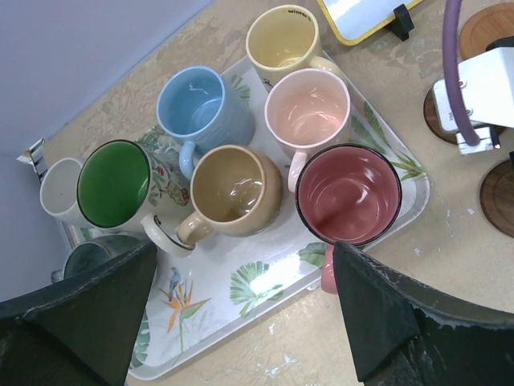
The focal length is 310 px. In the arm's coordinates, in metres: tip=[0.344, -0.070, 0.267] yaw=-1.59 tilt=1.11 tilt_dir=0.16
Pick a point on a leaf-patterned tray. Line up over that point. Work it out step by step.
Leaf-patterned tray: at (207, 293)
Spot straight below the gripper: (317, 263)
Offset right in the picture ≈ -0.144 m
Offset up in the picture ≈ -0.038 m
Picture right, in the arm's axes = (cos(yaw), sin(yaw)) = (cos(-1.59), sin(-1.59)) = (-0.019, -1.000)
Picture up, in the arm's axes = (-sin(yaw), cos(yaw)) = (1.000, -0.019)
Move = offset right × picture right + offset up × picture up = -0.144 × (-0.019, -1.000) + (-0.038) × (1.000, -0.019) = (-0.035, 0.145) m
Goal = tip + move = (0.344, -0.070) + (-0.035, 0.145) = (0.309, 0.075) m
Length of the move = √((-0.035)² + 0.145²) = 0.149 m
Lined up before the move (within 0.02 m)? 0.149 ≥ 0.02, so no
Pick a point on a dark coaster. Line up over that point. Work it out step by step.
Dark coaster: at (496, 189)
Spot straight below the gripper: (317, 263)
Offset right in the picture ≈ 0.195 m
Offset up in the picture ≈ 0.076 m
Picture right, in the arm's axes = (cos(yaw), sin(yaw)) = (cos(-1.59), sin(-1.59)) = (-0.019, -1.000)
Picture up, in the arm's axes = (-sin(yaw), cos(yaw)) = (1.000, -0.019)
Move = offset right × picture right + offset up × picture up = 0.195 × (-0.019, -1.000) + 0.076 × (1.000, -0.019) = (0.072, -0.196) m
Goal = tip + move = (0.344, -0.070) + (0.072, -0.196) = (0.416, -0.266) m
Length of the move = √(0.072² + (-0.196)²) = 0.209 m
Lined up before the move (within 0.02 m)? 0.209 ≥ 0.02, so no
